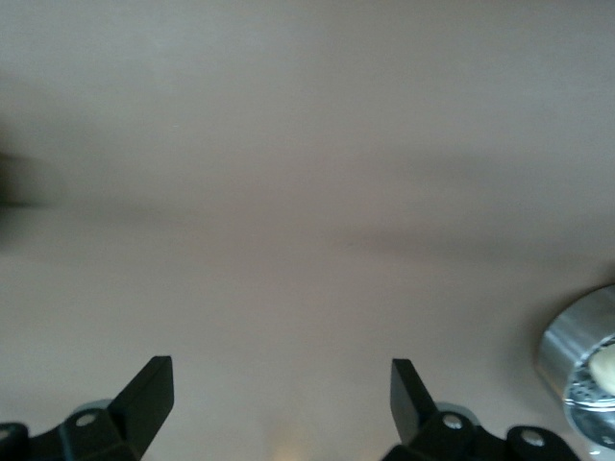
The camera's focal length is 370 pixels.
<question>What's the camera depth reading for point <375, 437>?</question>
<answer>Roughly 25.5 inches from the viewpoint.</answer>
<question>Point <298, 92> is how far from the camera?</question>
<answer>Roughly 17.6 inches.</answer>
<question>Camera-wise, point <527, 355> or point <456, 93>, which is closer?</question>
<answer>That would be point <456, 93>.</answer>
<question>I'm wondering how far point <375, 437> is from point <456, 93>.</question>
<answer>The distance is about 22.4 inches.</answer>
